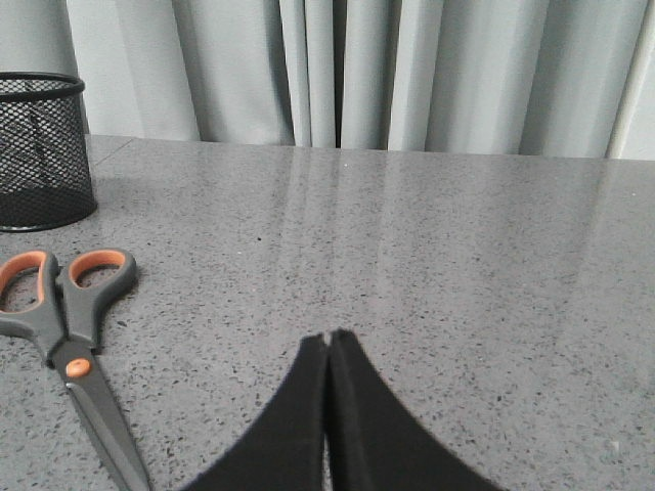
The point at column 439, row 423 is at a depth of 8.3 inches.
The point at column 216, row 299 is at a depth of 11.5 inches.
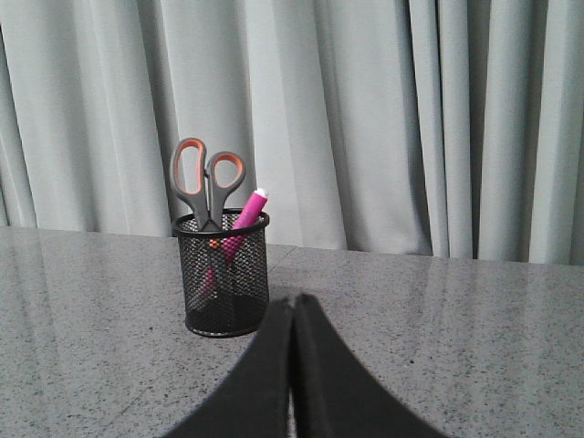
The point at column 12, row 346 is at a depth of 15.6 inches.
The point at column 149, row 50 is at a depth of 27.0 inches.
